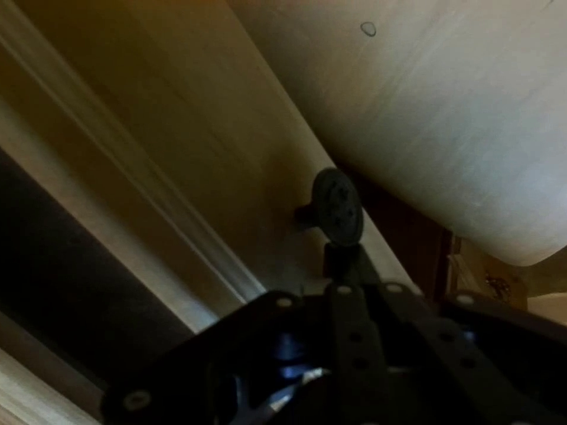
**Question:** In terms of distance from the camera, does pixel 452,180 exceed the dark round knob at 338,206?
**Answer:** yes

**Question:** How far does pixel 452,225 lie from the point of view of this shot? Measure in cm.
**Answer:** 44.7 centimeters

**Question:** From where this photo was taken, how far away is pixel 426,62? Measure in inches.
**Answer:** 14.1 inches

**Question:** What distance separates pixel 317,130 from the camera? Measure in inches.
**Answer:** 17.2 inches

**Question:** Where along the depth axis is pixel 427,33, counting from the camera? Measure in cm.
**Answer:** 34.5 centimeters

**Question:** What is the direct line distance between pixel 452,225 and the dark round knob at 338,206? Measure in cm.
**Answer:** 31.1 centimeters

